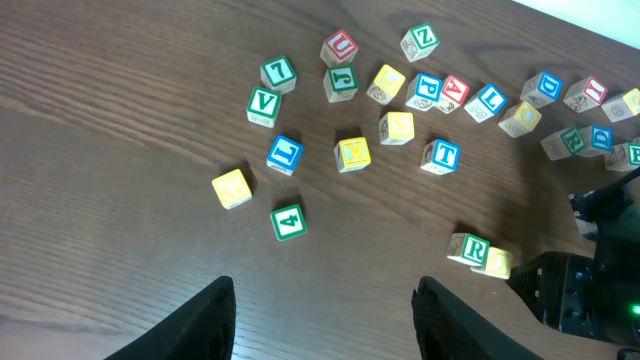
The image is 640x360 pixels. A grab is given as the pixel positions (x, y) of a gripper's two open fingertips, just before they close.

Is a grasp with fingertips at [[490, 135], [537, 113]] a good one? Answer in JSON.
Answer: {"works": true}

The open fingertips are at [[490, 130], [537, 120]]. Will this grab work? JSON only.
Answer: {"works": true}

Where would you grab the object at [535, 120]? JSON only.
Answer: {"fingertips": [[503, 99], [531, 139]]}

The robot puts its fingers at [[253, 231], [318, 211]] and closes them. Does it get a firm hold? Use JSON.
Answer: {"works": true}

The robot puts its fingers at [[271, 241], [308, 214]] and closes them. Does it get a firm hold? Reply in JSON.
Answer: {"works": true}

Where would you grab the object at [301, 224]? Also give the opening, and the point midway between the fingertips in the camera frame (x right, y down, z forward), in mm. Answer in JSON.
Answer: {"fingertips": [[264, 230], [310, 215]], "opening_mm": 52, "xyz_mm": [-37, 46, 350]}

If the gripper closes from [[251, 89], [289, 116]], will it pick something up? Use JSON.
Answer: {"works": true}

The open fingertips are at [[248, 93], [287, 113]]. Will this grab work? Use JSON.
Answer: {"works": true}

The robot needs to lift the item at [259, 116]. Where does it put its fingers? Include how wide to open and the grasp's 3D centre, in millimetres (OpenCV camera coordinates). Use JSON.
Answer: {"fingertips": [[242, 103], [287, 119]], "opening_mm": 53, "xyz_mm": [-65, -78, 365]}

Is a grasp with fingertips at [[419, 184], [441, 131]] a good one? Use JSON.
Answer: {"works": true}

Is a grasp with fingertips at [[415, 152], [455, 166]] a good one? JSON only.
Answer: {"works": true}

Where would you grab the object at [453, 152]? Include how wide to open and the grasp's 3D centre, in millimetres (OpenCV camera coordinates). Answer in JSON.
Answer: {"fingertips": [[421, 186], [448, 133]], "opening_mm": 78, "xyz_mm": [137, -26, 391]}

